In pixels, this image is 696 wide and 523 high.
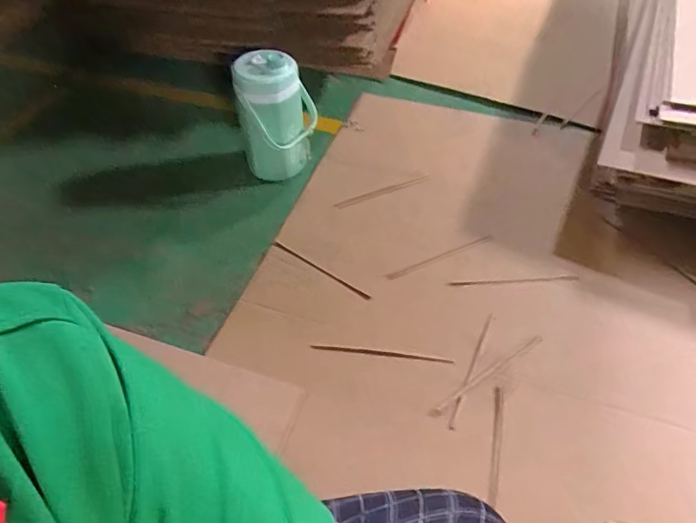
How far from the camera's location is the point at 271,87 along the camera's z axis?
1.02m

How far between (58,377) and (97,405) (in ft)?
0.06

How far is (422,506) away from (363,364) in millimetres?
327

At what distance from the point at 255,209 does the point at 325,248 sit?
0.19 metres

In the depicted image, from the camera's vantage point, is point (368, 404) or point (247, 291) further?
point (247, 291)

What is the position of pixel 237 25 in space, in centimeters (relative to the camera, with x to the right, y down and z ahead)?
(-25.8, -55.0, 117.3)

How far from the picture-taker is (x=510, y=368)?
2.753ft

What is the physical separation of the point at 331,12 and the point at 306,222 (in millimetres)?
519

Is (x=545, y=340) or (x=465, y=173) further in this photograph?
(x=465, y=173)

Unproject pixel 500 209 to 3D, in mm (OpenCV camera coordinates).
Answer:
(343, -116, 1128)

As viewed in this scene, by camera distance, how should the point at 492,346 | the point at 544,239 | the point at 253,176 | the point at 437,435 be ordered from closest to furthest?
the point at 437,435 → the point at 492,346 → the point at 544,239 → the point at 253,176

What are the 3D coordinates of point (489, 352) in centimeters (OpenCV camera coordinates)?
(24.0, 15.4, 85.0)

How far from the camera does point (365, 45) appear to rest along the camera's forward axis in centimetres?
124.0

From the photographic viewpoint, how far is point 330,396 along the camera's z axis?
2.669 feet

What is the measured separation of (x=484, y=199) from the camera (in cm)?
114.0

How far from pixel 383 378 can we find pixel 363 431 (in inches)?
3.54

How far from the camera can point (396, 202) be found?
1.12 m

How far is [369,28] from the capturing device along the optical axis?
123.1cm

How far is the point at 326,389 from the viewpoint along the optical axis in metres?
0.82

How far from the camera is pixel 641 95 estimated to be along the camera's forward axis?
1.09 m

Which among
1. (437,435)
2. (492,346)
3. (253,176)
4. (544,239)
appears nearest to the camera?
(437,435)

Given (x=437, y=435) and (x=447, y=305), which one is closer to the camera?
(x=437, y=435)

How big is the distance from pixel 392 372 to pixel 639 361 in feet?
1.35
